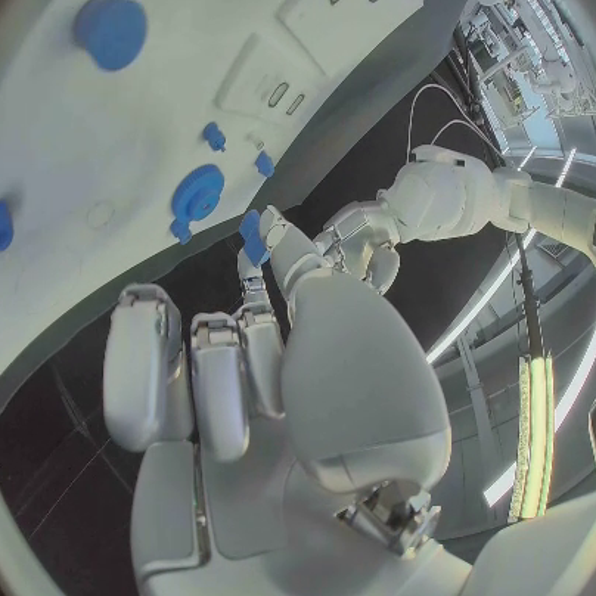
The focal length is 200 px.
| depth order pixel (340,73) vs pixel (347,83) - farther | pixel (347,83) |
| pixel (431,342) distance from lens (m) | 1.11 |
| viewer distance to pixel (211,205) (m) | 0.20 |
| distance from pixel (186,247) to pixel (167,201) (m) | 0.13 |
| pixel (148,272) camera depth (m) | 0.23 |
